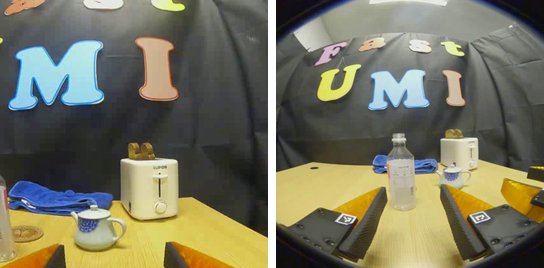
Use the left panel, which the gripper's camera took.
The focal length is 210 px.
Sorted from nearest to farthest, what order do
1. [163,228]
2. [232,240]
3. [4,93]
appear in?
[232,240] → [163,228] → [4,93]

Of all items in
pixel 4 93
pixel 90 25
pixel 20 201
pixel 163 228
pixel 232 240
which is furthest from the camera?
pixel 90 25

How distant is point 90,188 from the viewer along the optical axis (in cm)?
68.6

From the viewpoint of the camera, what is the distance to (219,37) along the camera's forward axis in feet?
2.66

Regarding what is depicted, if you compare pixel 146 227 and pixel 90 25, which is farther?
pixel 90 25

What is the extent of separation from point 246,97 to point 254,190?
0.42 metres

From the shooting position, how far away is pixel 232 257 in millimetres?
260

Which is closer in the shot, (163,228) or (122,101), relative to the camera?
(163,228)

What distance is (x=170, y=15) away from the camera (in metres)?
0.83

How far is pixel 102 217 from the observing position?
0.33 m

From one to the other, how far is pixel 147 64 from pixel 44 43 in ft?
1.41

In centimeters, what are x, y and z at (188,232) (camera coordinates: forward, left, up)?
(38.5, -12.4, -23.6)

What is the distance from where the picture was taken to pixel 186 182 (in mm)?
725

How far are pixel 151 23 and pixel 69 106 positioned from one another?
56.4cm

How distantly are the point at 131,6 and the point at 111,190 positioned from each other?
94.9 centimetres

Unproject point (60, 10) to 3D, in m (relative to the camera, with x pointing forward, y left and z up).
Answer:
(0.761, 0.318, 0.687)

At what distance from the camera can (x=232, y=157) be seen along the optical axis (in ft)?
2.32

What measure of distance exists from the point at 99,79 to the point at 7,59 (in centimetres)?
41.1

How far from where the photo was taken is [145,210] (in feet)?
1.52

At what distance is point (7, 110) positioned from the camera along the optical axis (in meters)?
0.66

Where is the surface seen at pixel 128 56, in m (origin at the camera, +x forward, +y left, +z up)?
(0.757, 0.014, 0.347)

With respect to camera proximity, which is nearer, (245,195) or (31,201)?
(31,201)

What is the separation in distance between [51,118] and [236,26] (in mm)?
961
